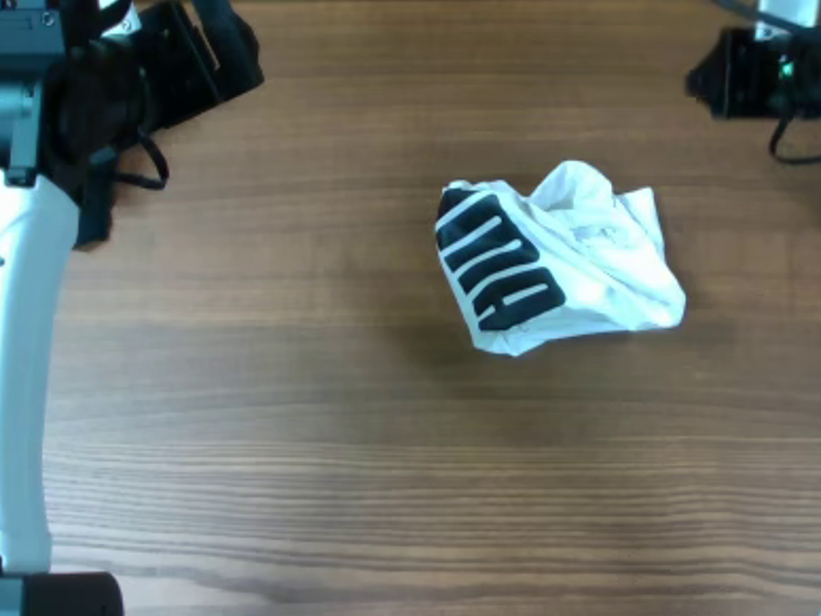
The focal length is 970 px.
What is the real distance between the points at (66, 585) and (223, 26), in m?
0.36
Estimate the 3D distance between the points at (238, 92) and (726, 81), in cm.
36.9
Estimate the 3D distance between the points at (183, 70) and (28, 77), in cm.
16.8
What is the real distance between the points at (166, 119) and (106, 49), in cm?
7.0
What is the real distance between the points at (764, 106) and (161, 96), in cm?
45.4
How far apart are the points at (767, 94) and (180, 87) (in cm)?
43.3
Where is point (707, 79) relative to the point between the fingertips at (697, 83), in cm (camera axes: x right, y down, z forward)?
0.8, -0.2, -0.4
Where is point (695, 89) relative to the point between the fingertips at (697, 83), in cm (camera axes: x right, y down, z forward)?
-0.5, 1.0, -1.4
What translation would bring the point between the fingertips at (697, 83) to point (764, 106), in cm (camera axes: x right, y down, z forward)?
3.1, 4.5, -8.9
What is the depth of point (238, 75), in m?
0.61
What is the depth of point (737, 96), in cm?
74.5
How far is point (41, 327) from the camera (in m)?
0.45
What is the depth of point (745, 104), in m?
0.75
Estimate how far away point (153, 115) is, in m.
0.59
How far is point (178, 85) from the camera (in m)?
0.60
